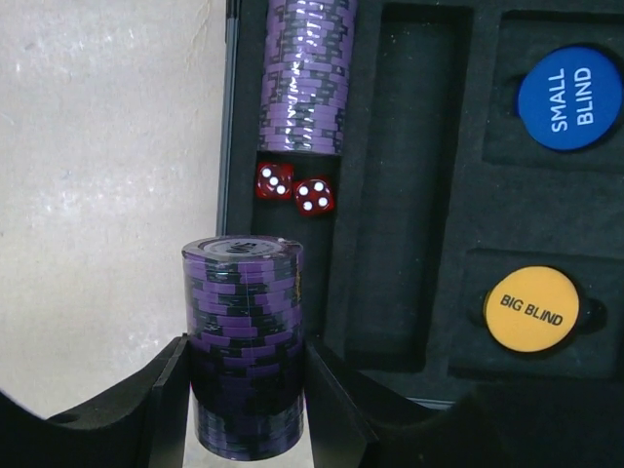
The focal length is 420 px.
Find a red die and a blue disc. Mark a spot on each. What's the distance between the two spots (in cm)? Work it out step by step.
Red die: pixel (274, 175), depth ≈ 20.7 cm
Blue disc: pixel (570, 95), depth ≈ 20.4 cm
Gap in the image plane ≈ 15.0 cm
Depth gap = 20.7 − 20.4 = 0.3 cm
Distance = √(gap in the image plane² + depth gap²) = √(15.0² + 0.3²) = 15.0 cm
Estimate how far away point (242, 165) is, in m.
0.203
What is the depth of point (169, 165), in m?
0.256
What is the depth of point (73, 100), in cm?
25.2
